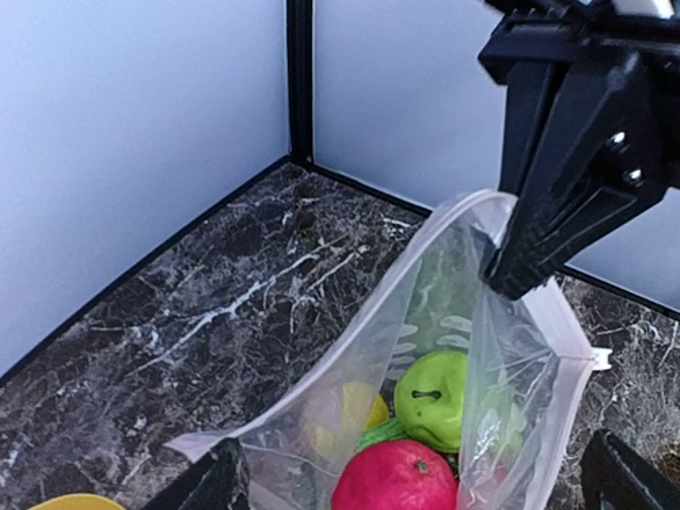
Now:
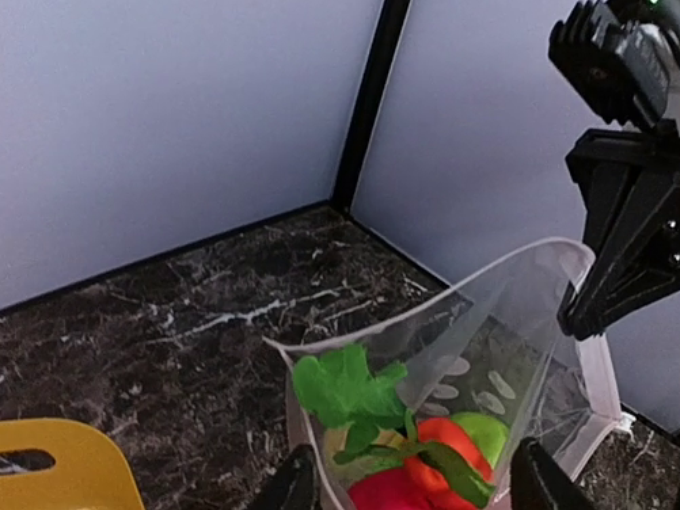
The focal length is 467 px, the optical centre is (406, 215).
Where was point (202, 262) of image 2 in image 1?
[173, 264]
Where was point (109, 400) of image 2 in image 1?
[118, 442]
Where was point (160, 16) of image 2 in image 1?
[45, 35]
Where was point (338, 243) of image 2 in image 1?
[306, 200]
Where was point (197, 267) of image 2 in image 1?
[169, 272]
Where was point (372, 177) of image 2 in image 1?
[325, 119]
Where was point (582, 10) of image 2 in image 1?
moved
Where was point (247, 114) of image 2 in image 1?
[173, 99]
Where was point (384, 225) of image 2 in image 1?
[352, 165]
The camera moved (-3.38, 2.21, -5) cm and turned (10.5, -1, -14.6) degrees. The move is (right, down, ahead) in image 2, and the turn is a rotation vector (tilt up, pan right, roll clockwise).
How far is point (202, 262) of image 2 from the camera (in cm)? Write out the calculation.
Same point in image 1: (173, 264)
Lens distortion: too large to triangulate
Depth by eye ~ 58.6 cm
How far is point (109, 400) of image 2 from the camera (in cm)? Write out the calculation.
Same point in image 1: (118, 442)
Lens distortion: too large to triangulate
Depth by eye ~ 37.1 cm
